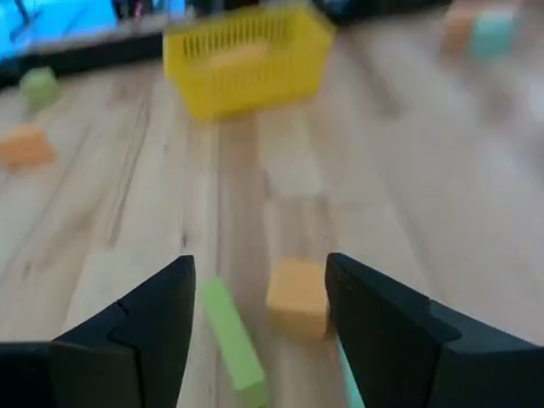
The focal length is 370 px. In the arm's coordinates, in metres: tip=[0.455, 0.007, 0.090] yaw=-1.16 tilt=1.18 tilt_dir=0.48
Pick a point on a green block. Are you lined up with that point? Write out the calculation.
Green block: pixel (238, 353)
Spot straight below the gripper: (285, 397)
Error right in the picture: about -0.018 m
Error up in the picture: about 0.010 m
Picture right, in the arm's axes = (cos(yaw), sin(yaw)) = (cos(-1.16), sin(-1.16)) = (0.399, -0.917)
Picture up, in the arm's axes = (-sin(yaw), cos(yaw)) = (0.917, 0.399)
Move = error right * picture right + error up * picture up = -0.018 * (0.399, -0.917) + 0.010 * (0.917, 0.399) = (0.002, 0.020) m
Target = tip + move = (0.455, 0.007) + (0.002, 0.020) = (0.457, 0.027) m
Length of the move = sqrt(0.002^2 + 0.020^2) = 0.02010 m
Lined up (within 0.02 m)? 0.02010 >= 0.02, so no
